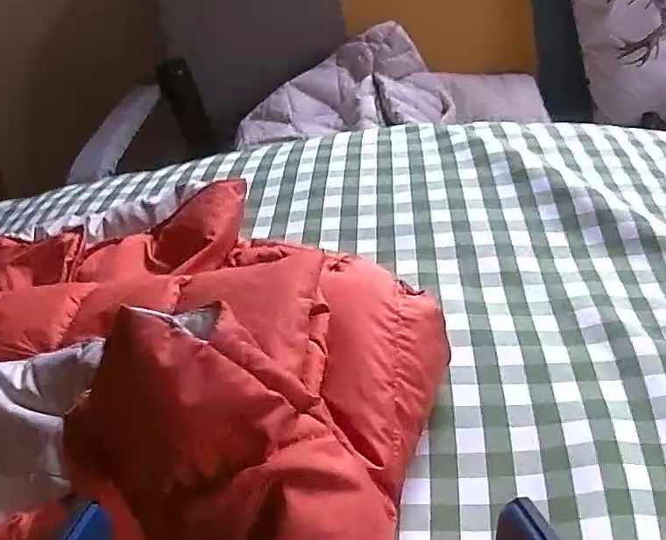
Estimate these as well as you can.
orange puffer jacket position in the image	(x=232, y=479)
